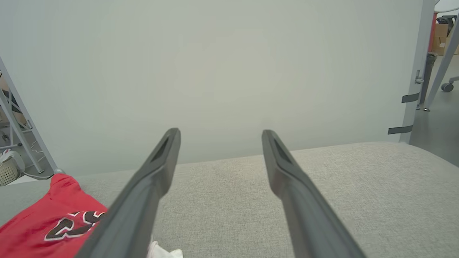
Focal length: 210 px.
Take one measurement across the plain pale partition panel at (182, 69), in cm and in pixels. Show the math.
Real size ~ 111.3 cm
Edges: (7, 69), (411, 69)
Size in pixels = 411 - 7 = 404 px
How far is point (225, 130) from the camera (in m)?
0.591
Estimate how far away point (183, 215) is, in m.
0.283
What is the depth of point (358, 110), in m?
0.540
